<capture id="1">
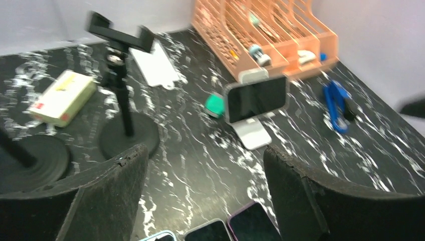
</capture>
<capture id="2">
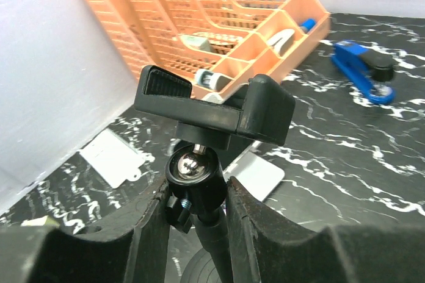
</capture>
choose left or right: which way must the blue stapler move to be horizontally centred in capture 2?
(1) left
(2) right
1
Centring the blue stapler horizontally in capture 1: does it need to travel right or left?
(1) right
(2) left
2
